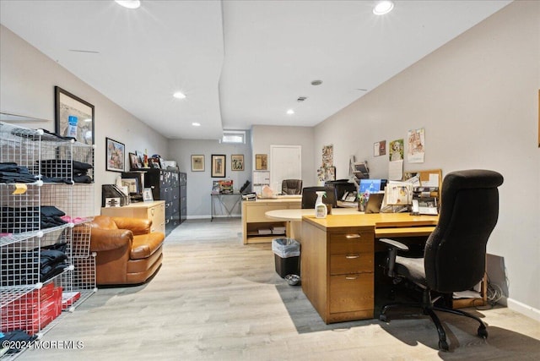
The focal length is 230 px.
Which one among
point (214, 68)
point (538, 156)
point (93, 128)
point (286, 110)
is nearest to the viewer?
point (538, 156)

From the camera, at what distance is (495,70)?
2051 millimetres

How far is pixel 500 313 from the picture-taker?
6.39 ft

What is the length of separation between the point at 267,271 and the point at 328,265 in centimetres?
134

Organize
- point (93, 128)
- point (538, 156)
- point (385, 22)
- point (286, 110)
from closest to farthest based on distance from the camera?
point (538, 156), point (385, 22), point (93, 128), point (286, 110)

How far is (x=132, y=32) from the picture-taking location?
6.40 feet

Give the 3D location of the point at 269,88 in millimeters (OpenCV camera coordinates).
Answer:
(-7, -1450, 3650)

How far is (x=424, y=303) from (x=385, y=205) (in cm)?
104

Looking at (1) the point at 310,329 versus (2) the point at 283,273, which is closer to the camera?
(1) the point at 310,329

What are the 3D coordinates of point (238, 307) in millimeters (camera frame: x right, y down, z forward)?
(-289, 1155, 2113)

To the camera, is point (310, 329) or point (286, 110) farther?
point (286, 110)

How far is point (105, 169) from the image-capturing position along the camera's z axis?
3.45 metres

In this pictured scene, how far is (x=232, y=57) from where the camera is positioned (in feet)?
8.82

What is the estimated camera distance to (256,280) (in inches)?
106

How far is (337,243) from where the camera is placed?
180 cm

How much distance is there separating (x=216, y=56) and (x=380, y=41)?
1.69m

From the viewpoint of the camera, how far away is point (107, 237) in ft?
7.80

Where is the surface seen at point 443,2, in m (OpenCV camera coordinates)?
(1.40, -1.44, 1.87)

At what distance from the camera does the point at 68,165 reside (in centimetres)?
209

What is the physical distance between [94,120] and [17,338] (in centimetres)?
255

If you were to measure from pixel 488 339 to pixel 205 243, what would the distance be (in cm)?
374

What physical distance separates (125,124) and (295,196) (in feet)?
11.1

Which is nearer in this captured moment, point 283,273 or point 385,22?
point 385,22
